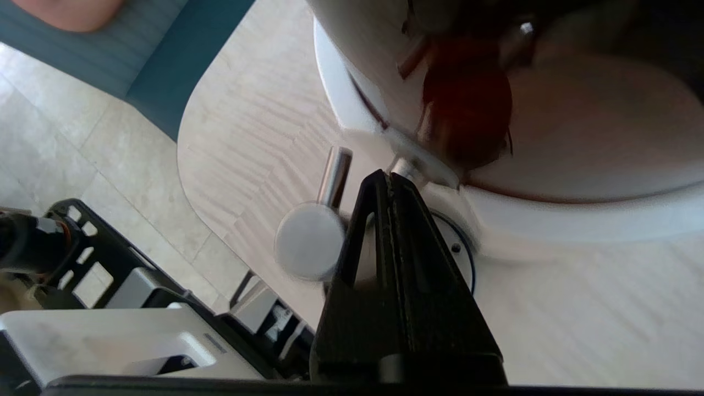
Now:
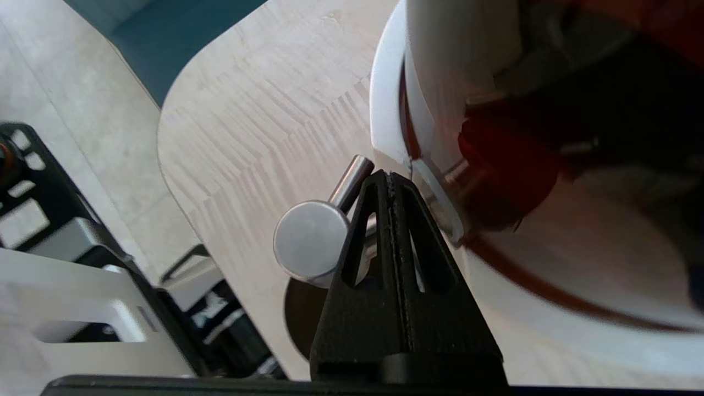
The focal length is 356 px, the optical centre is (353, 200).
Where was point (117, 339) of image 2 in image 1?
[193, 365]
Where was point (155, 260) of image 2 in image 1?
[222, 289]
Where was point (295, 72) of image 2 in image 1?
[284, 79]
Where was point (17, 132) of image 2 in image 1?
[71, 207]
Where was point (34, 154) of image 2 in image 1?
[87, 222]
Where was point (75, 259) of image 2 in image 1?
[142, 305]
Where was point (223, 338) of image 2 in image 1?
[298, 346]
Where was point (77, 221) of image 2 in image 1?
[135, 271]
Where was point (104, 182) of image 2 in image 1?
[160, 231]
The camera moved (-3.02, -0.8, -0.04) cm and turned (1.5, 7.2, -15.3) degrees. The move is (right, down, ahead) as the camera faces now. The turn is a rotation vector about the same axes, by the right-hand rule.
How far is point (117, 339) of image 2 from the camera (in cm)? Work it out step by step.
Match in image 1: (193, 365)
Lens distortion: small
With the camera's turn undone = (193, 365) rotated by (-1.5, -7.2, 15.3) degrees = (90, 331)
Disparity in x = 90 − 117 = -27 px
Pixels from centre = 90 − 353 = -263 px
Depth = (focal length × move right − pixels from centre × move ahead) / disparity = (356 × (-3.02) − (-263) × (-0.04)) / (-27) = (-1075.12 − 10.52) / (-27) = -1085.64 / (-27) = 40.2 cm
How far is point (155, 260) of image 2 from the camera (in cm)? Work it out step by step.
Match in image 1: (222, 289)
Lens distortion: small
With the camera's turn undone = (222, 289) rotated by (-1.5, -7.2, 15.3) degrees = (146, 258)
Disparity in x = 146 − 155 = -9 px, too small to triangulate
Depth ≈ 125.8 cm
